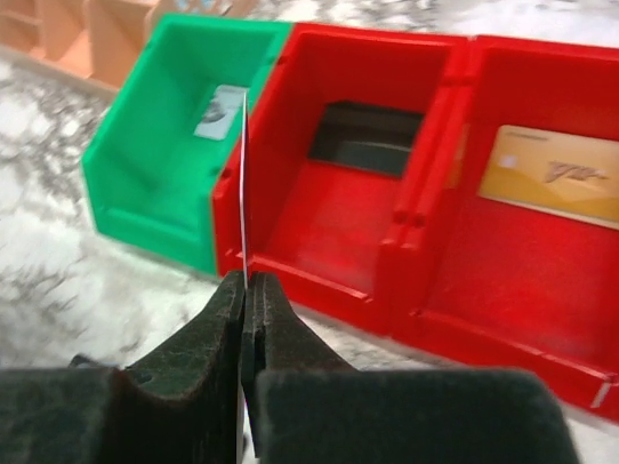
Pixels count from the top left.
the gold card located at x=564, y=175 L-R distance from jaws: right: 19.2 cm
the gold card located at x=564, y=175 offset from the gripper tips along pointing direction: 13.6 cm
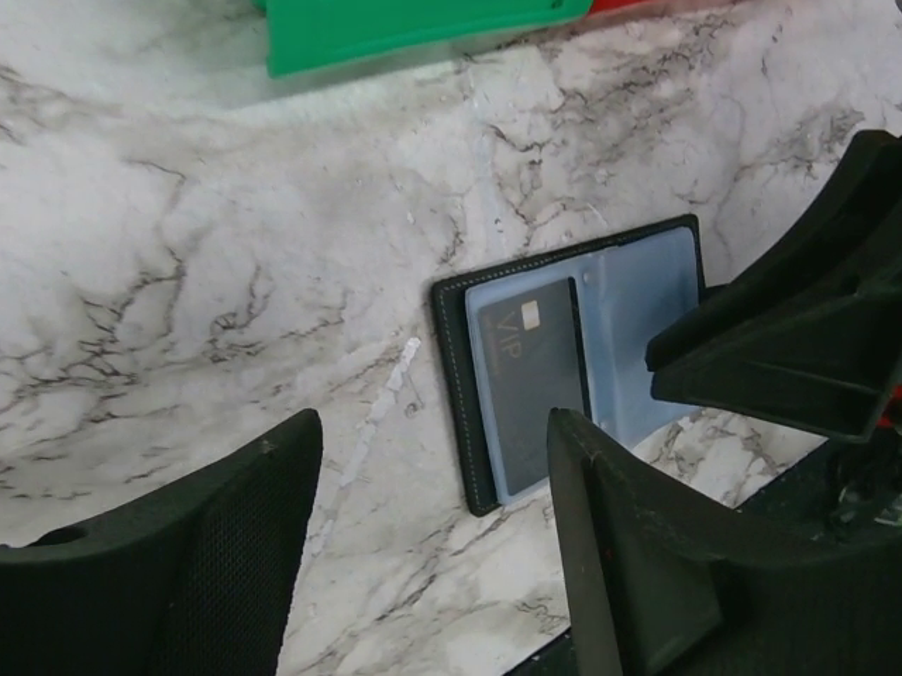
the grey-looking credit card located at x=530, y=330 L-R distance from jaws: right: 3.6 cm
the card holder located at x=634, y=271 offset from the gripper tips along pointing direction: 12.7 cm
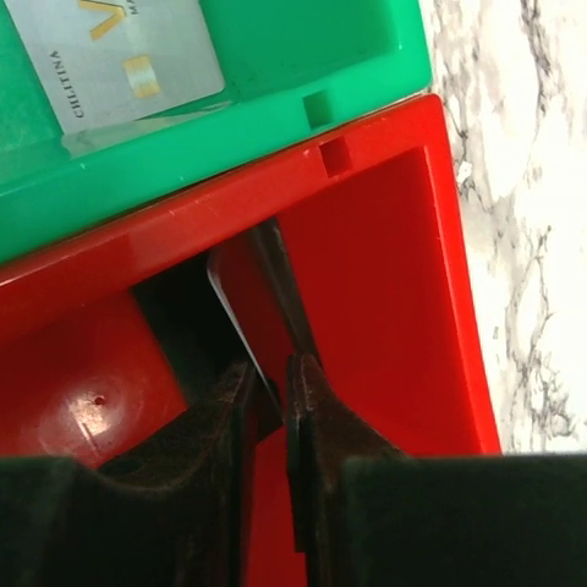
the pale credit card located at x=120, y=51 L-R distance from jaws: left: 4.4 cm
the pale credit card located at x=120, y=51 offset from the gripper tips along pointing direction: 7.0 cm
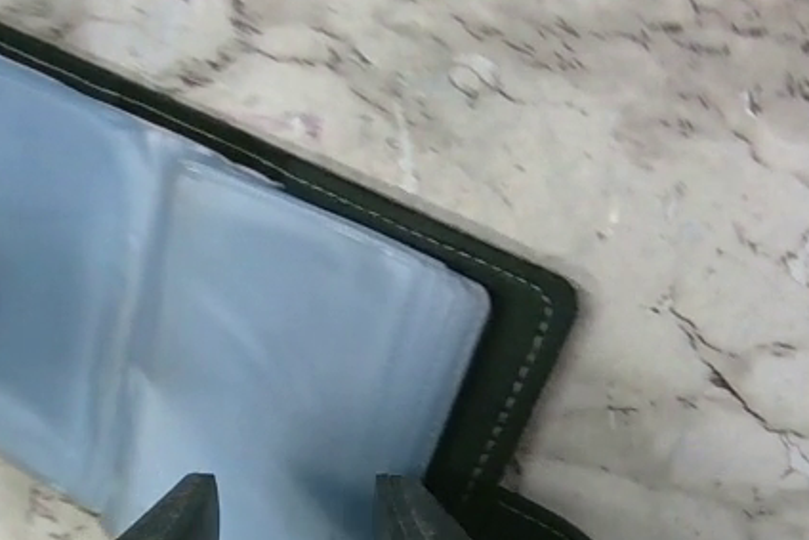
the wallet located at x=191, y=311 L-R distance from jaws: left: 2.2 cm
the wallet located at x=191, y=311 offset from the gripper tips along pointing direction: 3.8 cm
